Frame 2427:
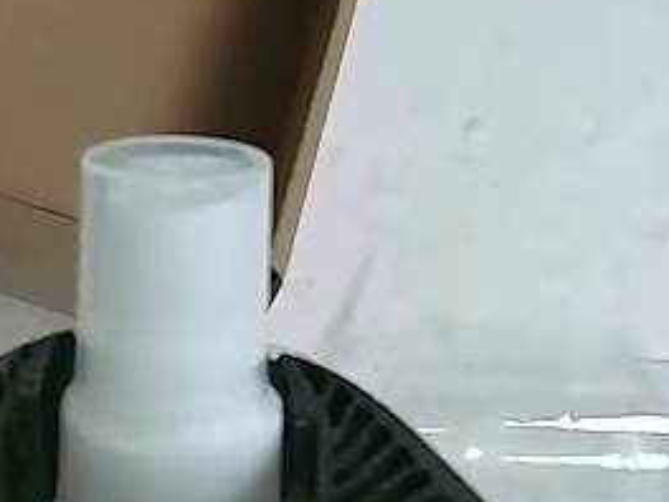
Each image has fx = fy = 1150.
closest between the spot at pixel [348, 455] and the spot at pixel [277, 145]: the spot at pixel [348, 455]
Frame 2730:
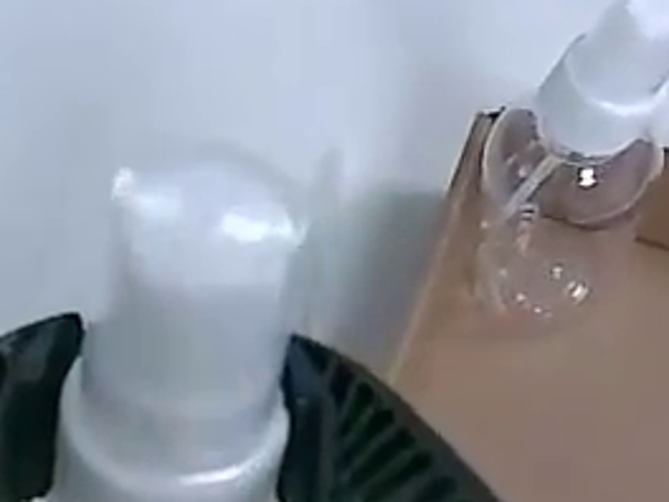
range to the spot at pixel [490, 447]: 34.8 centimetres
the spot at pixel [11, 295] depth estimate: 38.0 centimetres
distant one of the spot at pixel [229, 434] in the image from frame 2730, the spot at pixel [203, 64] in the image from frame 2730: the spot at pixel [203, 64] in the image from frame 2730
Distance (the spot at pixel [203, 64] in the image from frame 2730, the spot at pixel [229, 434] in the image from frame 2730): 30.1 centimetres
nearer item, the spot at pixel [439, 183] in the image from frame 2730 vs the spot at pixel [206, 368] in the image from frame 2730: the spot at pixel [206, 368] in the image from frame 2730
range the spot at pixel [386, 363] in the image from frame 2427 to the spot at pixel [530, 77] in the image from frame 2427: 11.0 centimetres
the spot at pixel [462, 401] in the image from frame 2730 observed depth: 35.3 centimetres
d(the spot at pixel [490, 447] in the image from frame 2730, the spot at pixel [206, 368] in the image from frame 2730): 24.6 centimetres
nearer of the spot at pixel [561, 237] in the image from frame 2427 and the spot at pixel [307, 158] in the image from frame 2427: the spot at pixel [307, 158] in the image from frame 2427
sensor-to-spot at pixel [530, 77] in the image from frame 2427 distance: 36.3 centimetres
